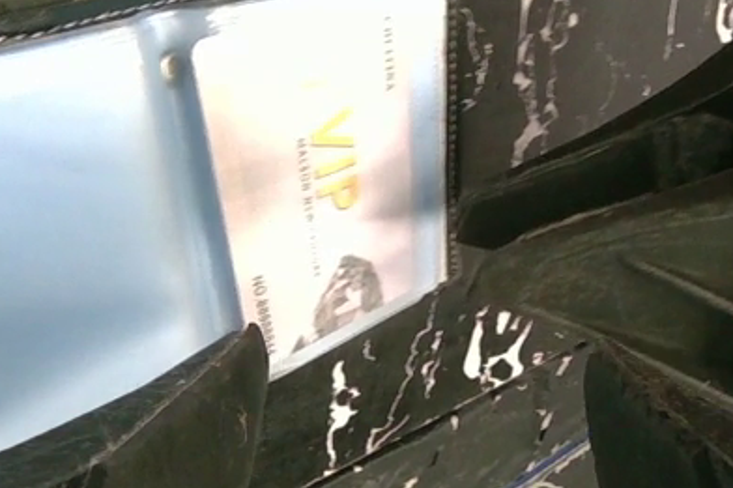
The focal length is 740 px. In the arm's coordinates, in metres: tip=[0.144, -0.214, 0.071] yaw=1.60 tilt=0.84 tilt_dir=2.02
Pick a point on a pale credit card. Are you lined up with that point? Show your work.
Pale credit card: at (320, 79)
Going straight down, the gripper lands at: (285, 259)
Offset right in the image ≈ 0.015 m
Offset up in the image ≈ 0.042 m
Image right, in the arm's axes = (cos(yaw), sin(yaw)) = (cos(1.60), sin(1.60)) = (-0.029, 1.000)
Image up, in the arm's axes = (-sin(yaw), cos(yaw)) = (-1.000, -0.029)
Move = offset right * image right + offset up * image up = 0.015 * (-0.029, 1.000) + 0.042 * (-1.000, -0.029) = (-0.042, 0.014) m
Goal = tip + move = (0.144, -0.214) + (-0.042, 0.014) = (0.102, -0.200) m
Length of the move = sqrt((-0.042)^2 + 0.014^2) = 0.044 m
Lined up (within 0.02 m)? 0.044 >= 0.02, so no
